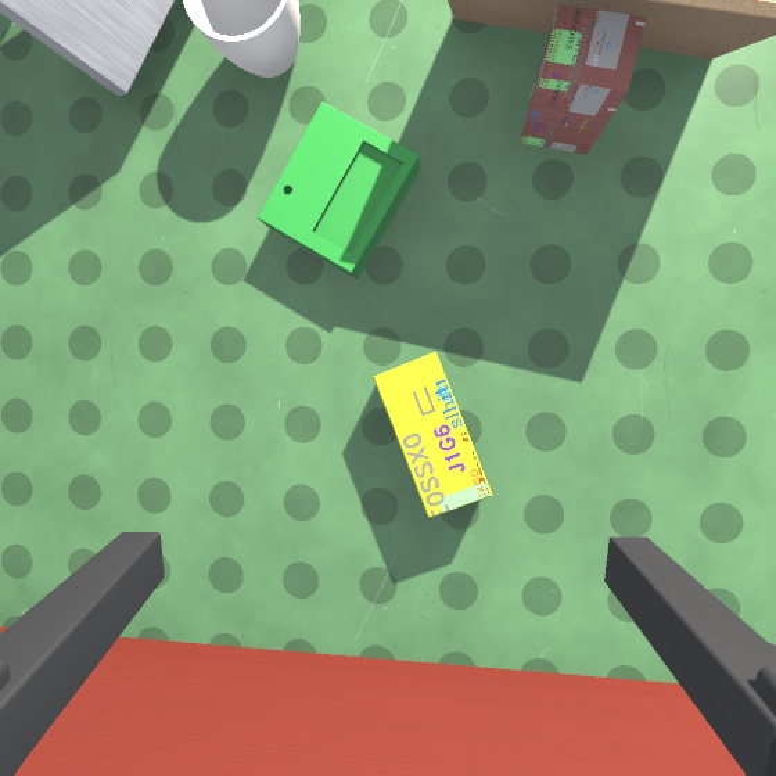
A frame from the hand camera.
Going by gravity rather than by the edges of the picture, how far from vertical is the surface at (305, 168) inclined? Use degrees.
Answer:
90 degrees
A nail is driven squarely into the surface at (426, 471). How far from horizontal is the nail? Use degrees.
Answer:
90 degrees
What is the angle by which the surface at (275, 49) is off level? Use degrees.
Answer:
81 degrees
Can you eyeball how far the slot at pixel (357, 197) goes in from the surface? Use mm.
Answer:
4 mm
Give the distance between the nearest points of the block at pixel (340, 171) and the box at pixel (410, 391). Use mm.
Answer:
65 mm
